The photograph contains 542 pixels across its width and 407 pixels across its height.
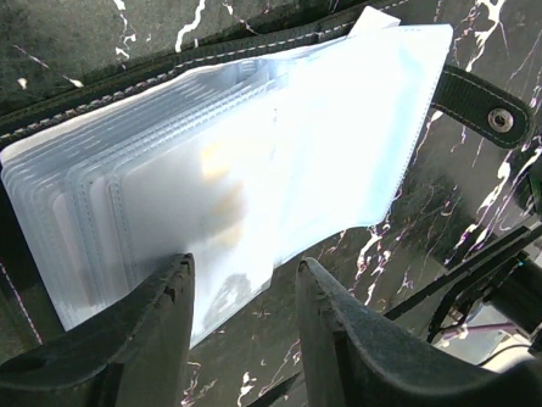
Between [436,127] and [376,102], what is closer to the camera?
[376,102]

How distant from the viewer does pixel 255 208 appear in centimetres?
15.9

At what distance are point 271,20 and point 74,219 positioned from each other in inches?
2.98

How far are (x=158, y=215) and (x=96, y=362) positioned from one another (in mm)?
60

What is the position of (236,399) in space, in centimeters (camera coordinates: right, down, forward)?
(-2.0, 11.4, 30.8)

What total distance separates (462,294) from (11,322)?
1.441 feet

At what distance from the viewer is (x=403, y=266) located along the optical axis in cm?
35.4

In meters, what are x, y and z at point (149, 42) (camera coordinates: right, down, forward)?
(-0.029, -0.038, 0.124)

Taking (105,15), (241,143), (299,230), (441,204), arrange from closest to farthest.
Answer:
1. (105,15)
2. (241,143)
3. (299,230)
4. (441,204)

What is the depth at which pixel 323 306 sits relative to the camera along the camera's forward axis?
103 mm

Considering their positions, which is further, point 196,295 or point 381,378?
point 196,295

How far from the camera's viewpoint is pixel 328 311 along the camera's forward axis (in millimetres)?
100

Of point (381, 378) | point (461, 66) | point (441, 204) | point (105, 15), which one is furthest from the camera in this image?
point (441, 204)

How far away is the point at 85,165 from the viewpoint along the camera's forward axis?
10.9 centimetres

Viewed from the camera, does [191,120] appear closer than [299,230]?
Yes

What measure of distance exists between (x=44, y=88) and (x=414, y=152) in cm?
18.6

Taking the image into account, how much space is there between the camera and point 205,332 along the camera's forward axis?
0.181 m

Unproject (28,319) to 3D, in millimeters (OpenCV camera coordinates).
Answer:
(-68, 32, 144)

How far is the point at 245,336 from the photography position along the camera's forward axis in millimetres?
261

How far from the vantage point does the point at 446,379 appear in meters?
0.067

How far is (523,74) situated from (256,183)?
0.202 metres

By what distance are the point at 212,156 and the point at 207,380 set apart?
0.166m

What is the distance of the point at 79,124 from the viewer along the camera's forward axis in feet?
0.388
